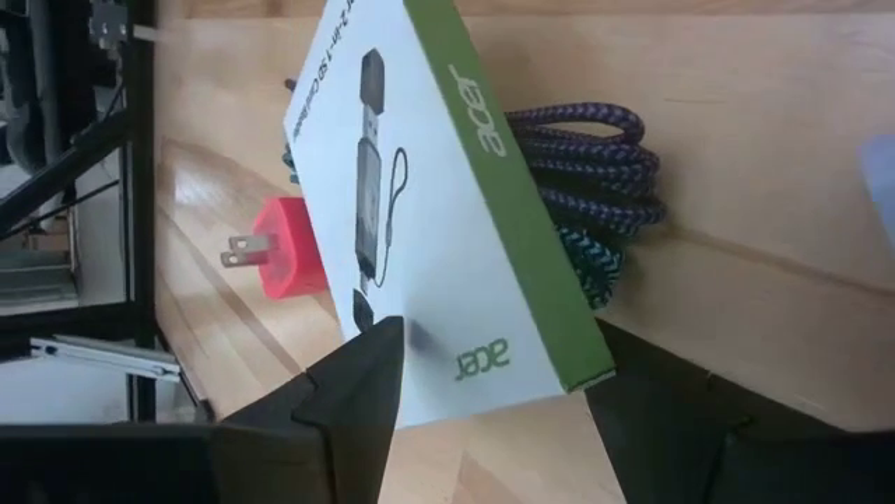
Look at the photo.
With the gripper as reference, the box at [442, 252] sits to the left.
